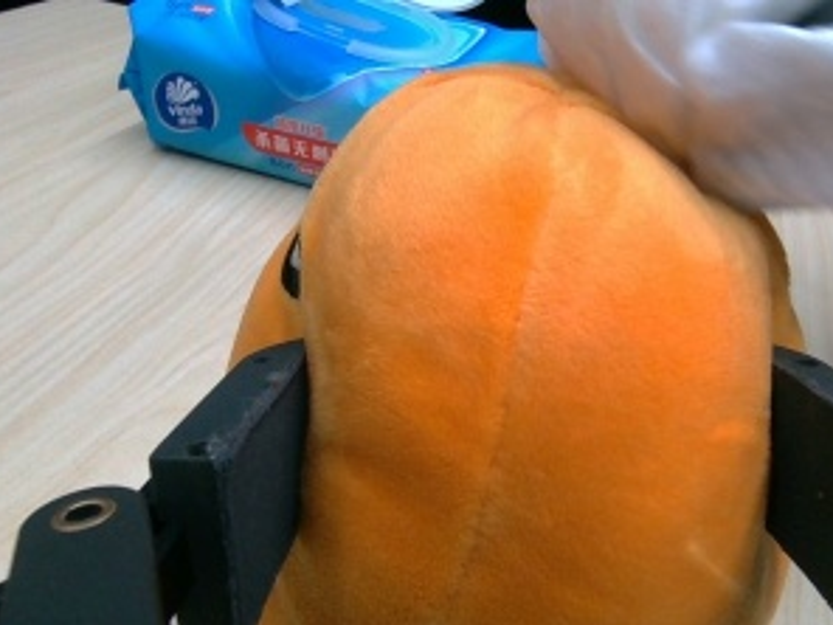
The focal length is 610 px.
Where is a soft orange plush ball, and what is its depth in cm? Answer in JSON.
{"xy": [541, 299], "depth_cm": 7.1}
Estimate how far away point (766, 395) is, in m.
0.08
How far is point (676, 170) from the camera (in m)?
0.08
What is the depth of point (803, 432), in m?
0.08
